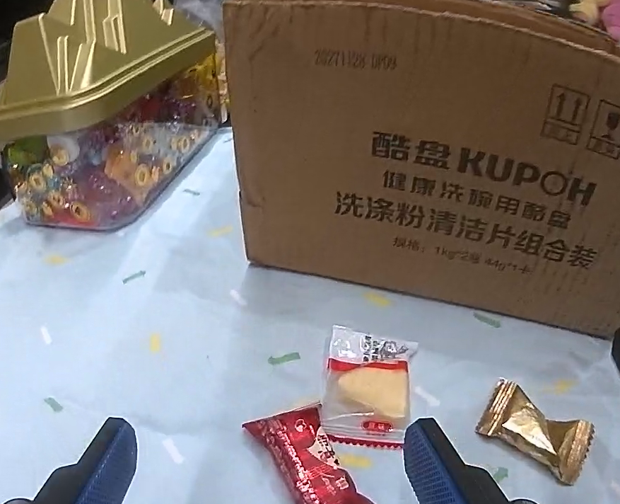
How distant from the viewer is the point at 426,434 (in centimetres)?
10.3

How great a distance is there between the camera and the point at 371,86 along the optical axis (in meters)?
0.171

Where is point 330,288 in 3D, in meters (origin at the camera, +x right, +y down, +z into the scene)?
(0.012, 0.020, 0.245)

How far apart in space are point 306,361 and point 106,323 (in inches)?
4.51

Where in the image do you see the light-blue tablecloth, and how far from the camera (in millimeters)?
(106,339), 214 millimeters

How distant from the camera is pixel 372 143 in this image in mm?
188

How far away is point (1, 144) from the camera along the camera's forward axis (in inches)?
9.98

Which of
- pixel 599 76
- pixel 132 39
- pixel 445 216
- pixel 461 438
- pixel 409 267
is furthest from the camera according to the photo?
pixel 132 39

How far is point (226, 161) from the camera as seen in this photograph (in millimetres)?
364

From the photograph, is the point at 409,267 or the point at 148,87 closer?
the point at 409,267

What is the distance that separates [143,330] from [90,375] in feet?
0.126

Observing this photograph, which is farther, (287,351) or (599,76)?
(287,351)

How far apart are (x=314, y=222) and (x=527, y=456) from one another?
15.5 cm

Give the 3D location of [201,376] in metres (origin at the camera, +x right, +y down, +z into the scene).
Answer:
(-0.051, 0.059, 0.197)

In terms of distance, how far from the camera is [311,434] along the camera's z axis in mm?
155

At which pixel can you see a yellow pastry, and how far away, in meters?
(367,388), 0.184 meters

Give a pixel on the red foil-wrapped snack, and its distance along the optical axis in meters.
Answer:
[323, 470], 0.145 meters

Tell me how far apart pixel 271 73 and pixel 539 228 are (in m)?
0.140

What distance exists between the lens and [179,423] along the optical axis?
177mm

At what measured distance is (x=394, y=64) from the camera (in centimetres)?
16.2
